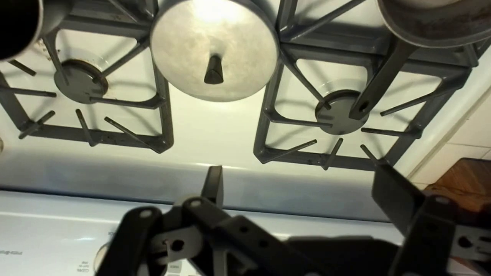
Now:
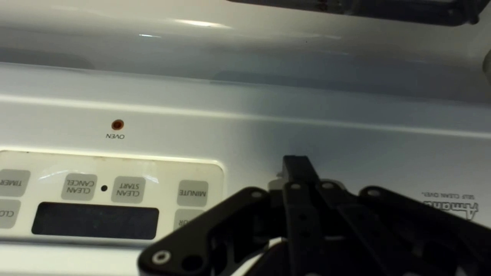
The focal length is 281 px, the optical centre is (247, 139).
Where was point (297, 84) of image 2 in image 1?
[296, 196]
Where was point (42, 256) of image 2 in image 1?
out of view
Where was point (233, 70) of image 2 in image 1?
[260, 188]
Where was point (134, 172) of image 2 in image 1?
hidden
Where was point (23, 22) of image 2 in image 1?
[147, 163]
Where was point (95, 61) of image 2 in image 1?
[182, 181]
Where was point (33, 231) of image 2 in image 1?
out of view
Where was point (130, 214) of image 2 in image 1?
out of view
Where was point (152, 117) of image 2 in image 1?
hidden
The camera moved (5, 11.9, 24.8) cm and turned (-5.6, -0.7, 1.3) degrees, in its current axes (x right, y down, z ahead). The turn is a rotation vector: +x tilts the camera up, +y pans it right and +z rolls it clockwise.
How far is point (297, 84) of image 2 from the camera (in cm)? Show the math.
Same point in image 1: (296, 196)
Lens distortion: small
Without the rotation = (296, 196) rotated by (5.6, 0.7, -1.3) degrees = (300, 167)
Disparity in y = 167 - 84 = 83 px
Pixels from centre = 167 - 139 = 28 px
Depth = (focal length * move down - pixels from centre * move ahead) / disparity = (281 * 11.9 - 28 * 24.8) / 83 = (3343.9 - 694.4) / 83 = 2649.5 / 83 = 31.9 cm
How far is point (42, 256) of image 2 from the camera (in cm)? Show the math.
Same point in image 1: out of view, so can't triangulate
Estimated depth ~ 15.8 cm
